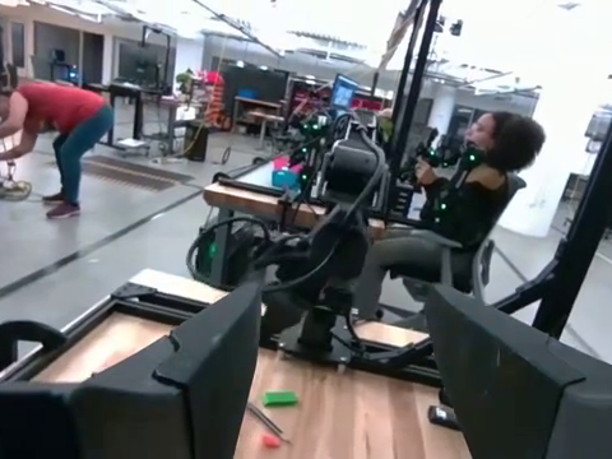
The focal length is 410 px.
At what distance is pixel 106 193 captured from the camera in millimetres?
4149

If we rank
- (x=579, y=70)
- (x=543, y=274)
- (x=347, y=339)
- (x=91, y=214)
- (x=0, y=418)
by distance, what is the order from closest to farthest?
(x=0, y=418)
(x=543, y=274)
(x=347, y=339)
(x=91, y=214)
(x=579, y=70)

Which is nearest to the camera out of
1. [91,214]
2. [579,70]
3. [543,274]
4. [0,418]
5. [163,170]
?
[0,418]

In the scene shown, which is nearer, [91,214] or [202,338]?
[202,338]

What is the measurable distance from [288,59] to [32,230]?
3.399 meters

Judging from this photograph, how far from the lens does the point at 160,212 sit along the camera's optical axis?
3917mm

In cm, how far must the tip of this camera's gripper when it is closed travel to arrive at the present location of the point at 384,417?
57.6

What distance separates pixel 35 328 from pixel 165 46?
5246mm

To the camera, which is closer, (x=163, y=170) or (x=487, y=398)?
(x=487, y=398)

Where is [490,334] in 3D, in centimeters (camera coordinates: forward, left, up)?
(7.5, -3.4, -1.9)

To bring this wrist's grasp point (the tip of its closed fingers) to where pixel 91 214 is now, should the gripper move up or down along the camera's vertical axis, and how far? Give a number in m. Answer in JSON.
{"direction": "up", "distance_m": 0.145}

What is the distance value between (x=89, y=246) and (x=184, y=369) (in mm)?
3283

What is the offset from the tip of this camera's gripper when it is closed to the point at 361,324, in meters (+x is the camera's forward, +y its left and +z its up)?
(0.713, -0.099, -0.170)

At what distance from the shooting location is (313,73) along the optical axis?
198.48 inches

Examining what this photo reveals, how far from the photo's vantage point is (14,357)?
60.3 centimetres

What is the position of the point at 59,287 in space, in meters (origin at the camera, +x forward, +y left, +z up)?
(2.391, 1.424, -0.335)

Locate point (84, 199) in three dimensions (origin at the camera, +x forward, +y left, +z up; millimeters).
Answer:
(3871, 2063, 280)

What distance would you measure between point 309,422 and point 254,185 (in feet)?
4.707

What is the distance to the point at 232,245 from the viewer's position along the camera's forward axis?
2.042 metres

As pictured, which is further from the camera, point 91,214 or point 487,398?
point 91,214

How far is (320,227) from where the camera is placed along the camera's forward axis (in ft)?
1.707

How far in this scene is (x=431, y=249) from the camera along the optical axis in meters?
1.745

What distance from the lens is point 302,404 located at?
0.608m

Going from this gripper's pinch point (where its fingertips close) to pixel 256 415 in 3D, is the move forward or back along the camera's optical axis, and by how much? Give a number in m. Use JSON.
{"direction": "forward", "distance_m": 0.464}

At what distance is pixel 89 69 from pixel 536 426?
6.089m

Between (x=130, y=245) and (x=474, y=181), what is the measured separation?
2.487m

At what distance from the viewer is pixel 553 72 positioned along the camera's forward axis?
4.443m
